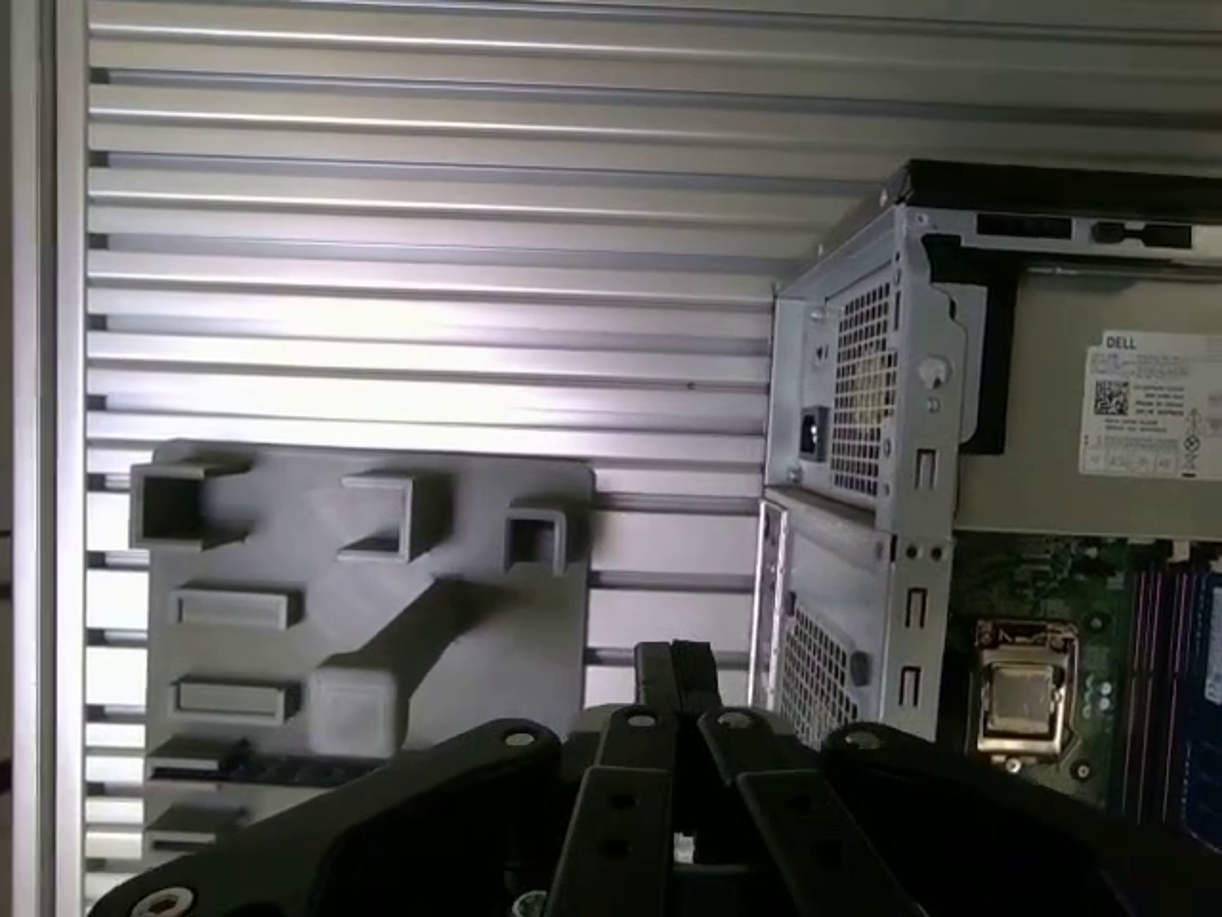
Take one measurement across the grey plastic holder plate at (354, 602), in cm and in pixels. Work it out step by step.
Real size ≈ 21.6 cm
Opposite edges: (150, 596), (585, 609)
Apparent size = √((585 − 150)² + (609 − 596)²) = 435 px
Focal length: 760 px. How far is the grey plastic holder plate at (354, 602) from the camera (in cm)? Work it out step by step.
Depth = focal length × real size ÷ apparent size = 760 × 21.6 ÷ 435 = 37.7 cm
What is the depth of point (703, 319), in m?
0.369
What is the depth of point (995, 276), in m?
0.205
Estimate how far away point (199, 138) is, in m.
0.366
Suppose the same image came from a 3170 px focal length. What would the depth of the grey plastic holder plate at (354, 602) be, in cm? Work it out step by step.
Depth = focal length × real size ÷ apparent size = 3170 × 21.6 ÷ 435 = 157.4 cm
